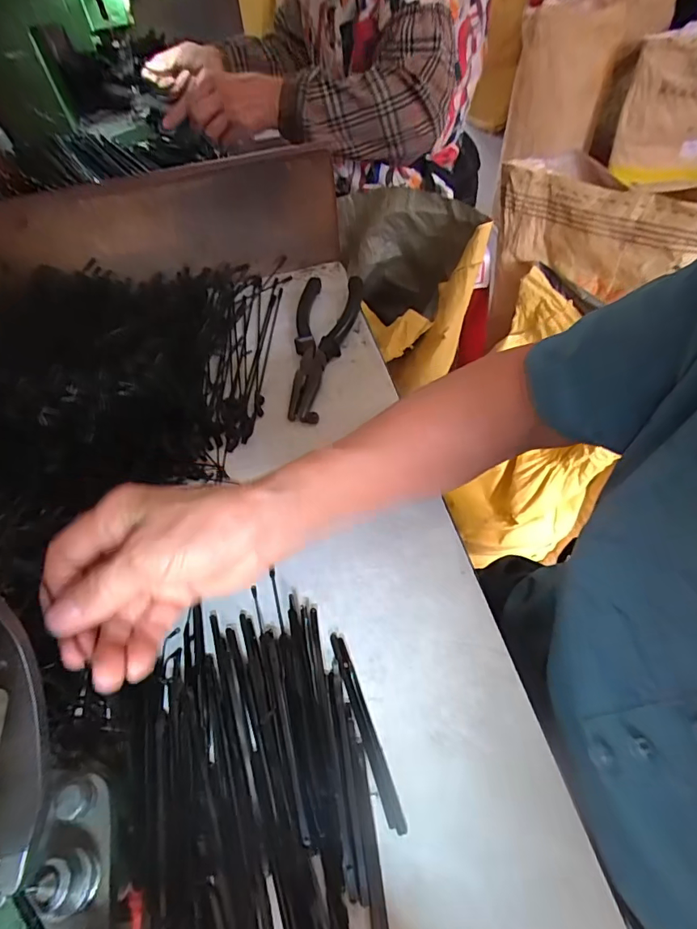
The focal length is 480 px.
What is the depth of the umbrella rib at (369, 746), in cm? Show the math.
Edges: (335, 632), (401, 836)
True size across the line of sight ≈ 11.8 cm
Apparent size = √((401 - 335)² + (836 - 632)²) = 214 px
Distance from the camera = focal length · true size / apparent size = 480 · 11.8 / 214 = 26.5 cm
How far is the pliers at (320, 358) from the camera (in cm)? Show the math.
Edges: (353, 276), (297, 422)
True size across the line of sight ≈ 14.2 cm
Apparent size = √((353 - 297)² + (422 - 276)²) = 156 px
Distance from the camera = focal length · true size / apparent size = 480 · 14.2 / 156 = 43.7 cm
